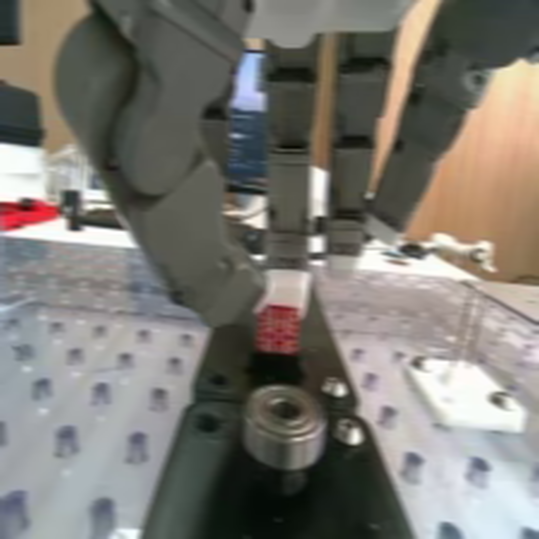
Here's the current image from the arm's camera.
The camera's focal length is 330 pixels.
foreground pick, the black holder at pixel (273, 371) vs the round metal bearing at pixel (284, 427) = round metal bearing
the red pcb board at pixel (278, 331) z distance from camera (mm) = 155
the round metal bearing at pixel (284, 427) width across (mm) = 22
